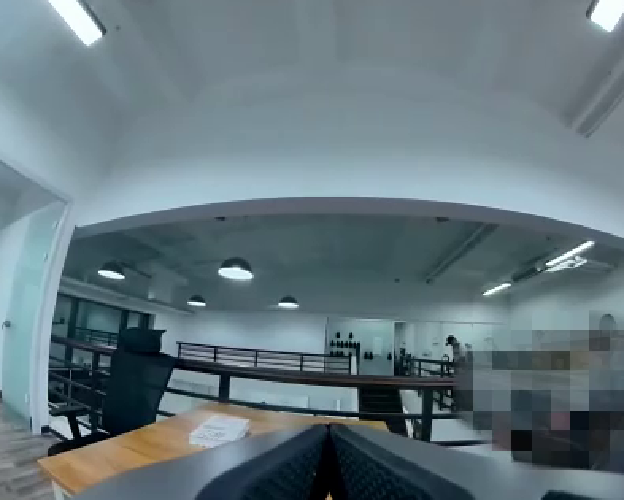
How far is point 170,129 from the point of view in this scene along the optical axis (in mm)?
2619

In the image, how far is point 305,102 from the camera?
2.387 m

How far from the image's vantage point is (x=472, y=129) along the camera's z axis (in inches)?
78.68

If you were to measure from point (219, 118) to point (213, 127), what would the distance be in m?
0.145

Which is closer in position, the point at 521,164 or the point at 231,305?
the point at 521,164

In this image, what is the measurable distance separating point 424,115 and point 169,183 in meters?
2.500

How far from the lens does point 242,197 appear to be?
1997mm

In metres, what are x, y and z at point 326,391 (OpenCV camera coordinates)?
(0.357, 3.869, 5.840)

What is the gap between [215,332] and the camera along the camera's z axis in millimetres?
7755

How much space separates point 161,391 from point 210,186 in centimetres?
168.2

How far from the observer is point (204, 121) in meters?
2.540

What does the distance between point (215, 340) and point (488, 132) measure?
28.611ft

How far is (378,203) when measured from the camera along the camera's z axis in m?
1.878

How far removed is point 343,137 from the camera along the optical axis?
211.4 cm

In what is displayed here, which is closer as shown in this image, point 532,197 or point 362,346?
point 532,197

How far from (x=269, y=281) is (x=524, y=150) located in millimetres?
6997

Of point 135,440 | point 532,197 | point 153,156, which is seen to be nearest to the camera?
point 135,440

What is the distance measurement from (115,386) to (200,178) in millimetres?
1847

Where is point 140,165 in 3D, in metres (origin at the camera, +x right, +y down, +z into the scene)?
(-1.918, -1.030, 2.488)

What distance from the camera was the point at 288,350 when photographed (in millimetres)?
7253

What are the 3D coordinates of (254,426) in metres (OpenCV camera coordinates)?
(-0.281, 0.789, 0.898)

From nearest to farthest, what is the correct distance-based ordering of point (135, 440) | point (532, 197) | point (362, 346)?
point (135, 440) → point (532, 197) → point (362, 346)

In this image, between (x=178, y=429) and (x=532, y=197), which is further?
(x=532, y=197)
